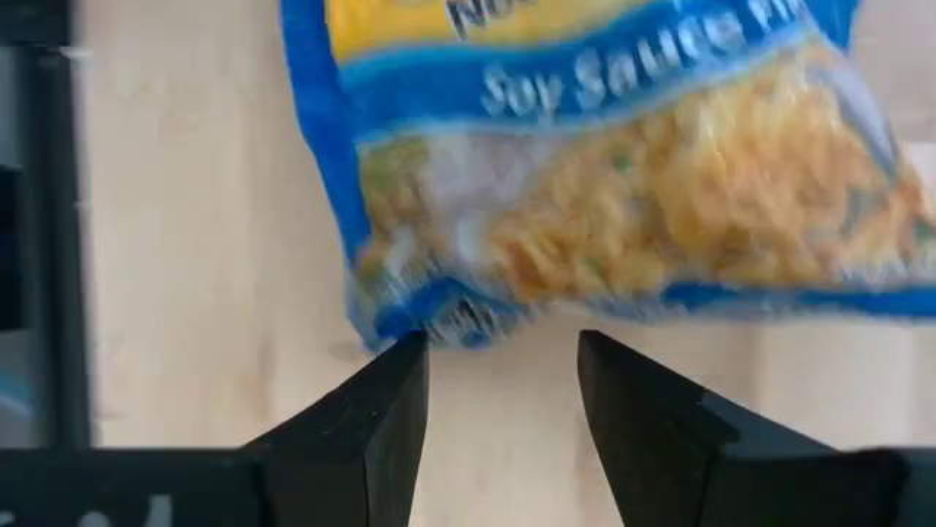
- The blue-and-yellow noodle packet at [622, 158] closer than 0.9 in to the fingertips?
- no
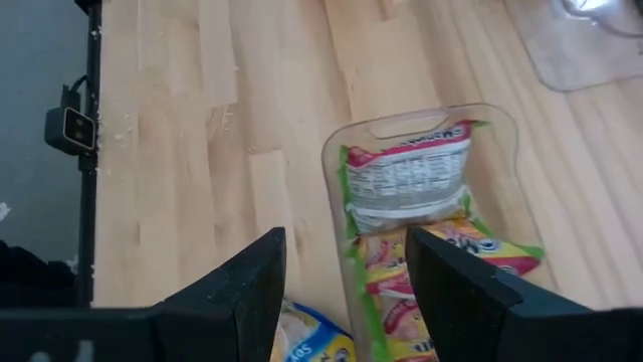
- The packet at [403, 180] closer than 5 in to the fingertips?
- no
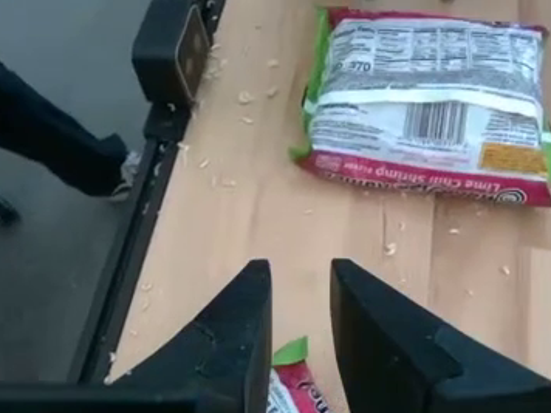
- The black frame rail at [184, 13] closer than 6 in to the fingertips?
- no
